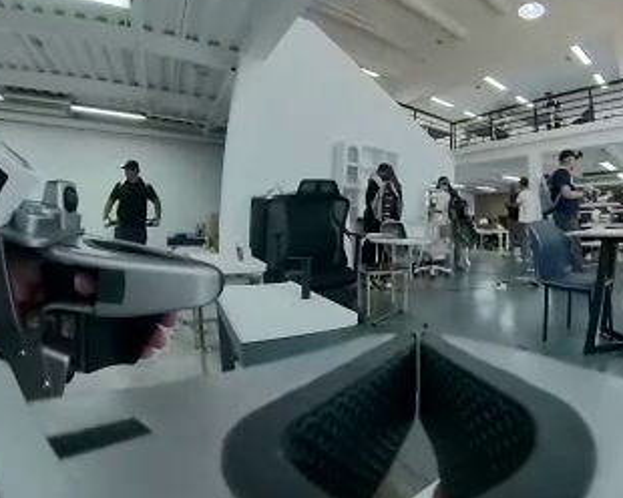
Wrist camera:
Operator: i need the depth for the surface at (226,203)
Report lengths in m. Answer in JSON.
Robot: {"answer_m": 3.0}
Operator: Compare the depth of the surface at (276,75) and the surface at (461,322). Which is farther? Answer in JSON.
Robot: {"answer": "surface at (276,75)"}
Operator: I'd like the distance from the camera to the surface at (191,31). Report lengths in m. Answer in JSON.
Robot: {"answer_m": 2.6}
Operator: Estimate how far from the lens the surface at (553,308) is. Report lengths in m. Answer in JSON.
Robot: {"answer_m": 2.1}
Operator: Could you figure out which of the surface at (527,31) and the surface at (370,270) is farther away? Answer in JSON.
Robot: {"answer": "surface at (527,31)"}
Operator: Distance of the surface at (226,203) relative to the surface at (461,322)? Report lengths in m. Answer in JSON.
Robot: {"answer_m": 2.3}
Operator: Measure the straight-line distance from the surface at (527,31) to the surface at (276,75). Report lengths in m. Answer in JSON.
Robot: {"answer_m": 6.2}
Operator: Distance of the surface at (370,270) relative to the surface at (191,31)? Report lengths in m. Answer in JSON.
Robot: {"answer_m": 2.9}
